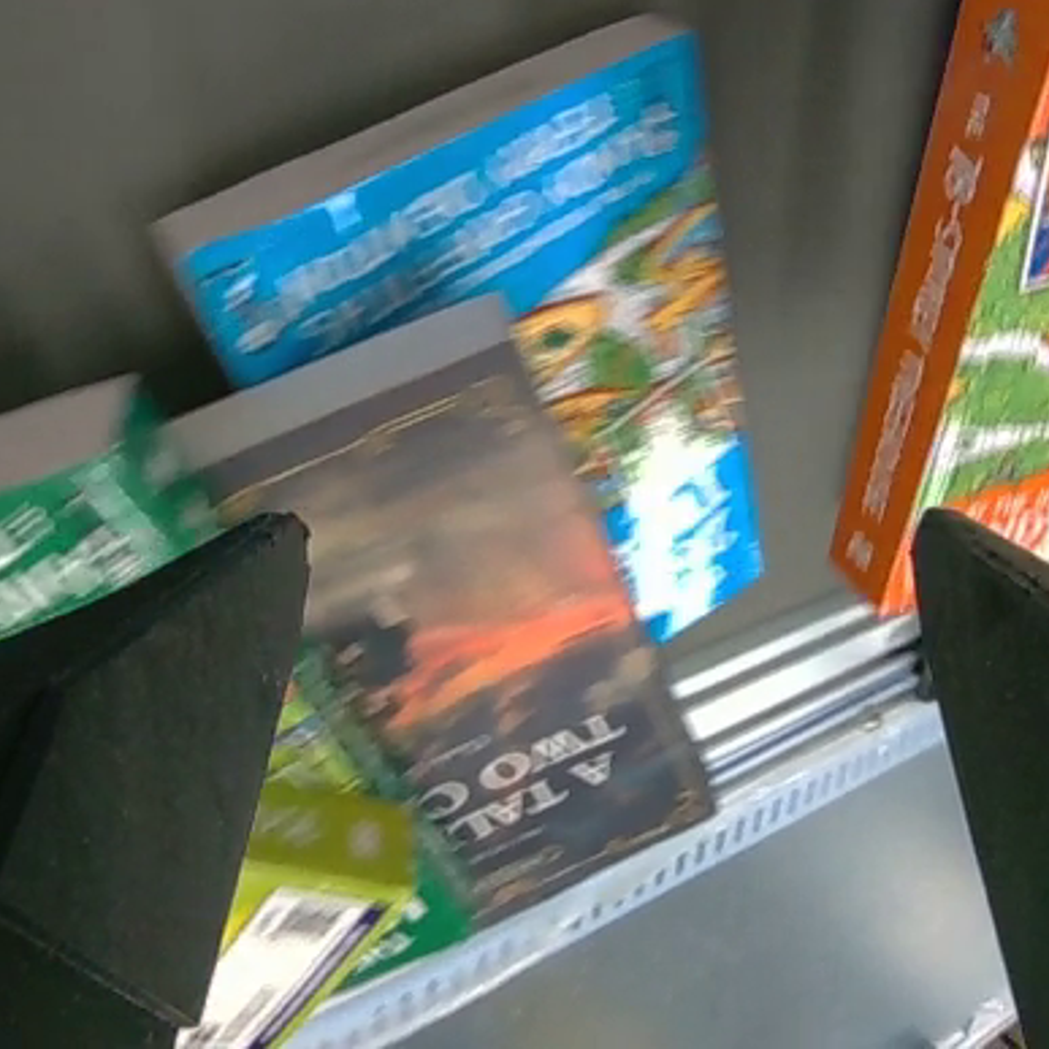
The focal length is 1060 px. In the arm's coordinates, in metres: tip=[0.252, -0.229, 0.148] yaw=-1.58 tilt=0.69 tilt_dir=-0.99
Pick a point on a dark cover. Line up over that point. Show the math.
Dark cover: pixel (467, 603)
Going straight down, the gripper lands at: (327, 285)
Gap right in the picture ≈ 0.016 m
Gap up in the picture ≈ -0.081 m
Picture right, in the arm's axes = (cos(yaw), sin(yaw)) = (cos(-1.58), sin(-1.58)) = (-0.009, -1.000)
Picture up, in the arm's axes = (-sin(yaw), cos(yaw)) = (1.000, -0.009)
Move = gap right * picture right + gap up * picture up = 0.016 * (-0.009, -1.000) + (-0.081) * (1.000, -0.009) = (-0.081, -0.015) m
Goal = tip + move = (0.252, -0.229) + (-0.081, -0.015) = (0.171, -0.244) m
Length of the move = sqrt((-0.081)^2 + (-0.015)^2) = 0.082 m
Already lined up (within 0.02 m)? 0.082 >= 0.02, so no
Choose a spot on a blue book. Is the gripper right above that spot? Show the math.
Blue book: pixel (546, 188)
Going straight down, the gripper lands at: (327, 285)
Gap right in the picture ≈ 0.056 m
Gap up in the picture ≈ 0.011 m
Picture right, in the arm's axes = (cos(yaw), sin(yaw)) = (cos(-1.58), sin(-1.58)) = (-0.009, -1.000)
Picture up, in the arm's axes = (-sin(yaw), cos(yaw)) = (1.000, -0.009)
Move = gap right * picture right + gap up * picture up = 0.056 * (-0.009, -1.000) + 0.011 * (1.000, -0.009) = (0.010, -0.056) m
Goal = tip + move = (0.252, -0.229) + (0.010, -0.056) = (0.262, -0.285) m
Length of the move = sqrt(0.010^2 + (-0.056)^2) = 0.057 m
Lined up (within 0.02 m)? 0.057 >= 0.02, so no
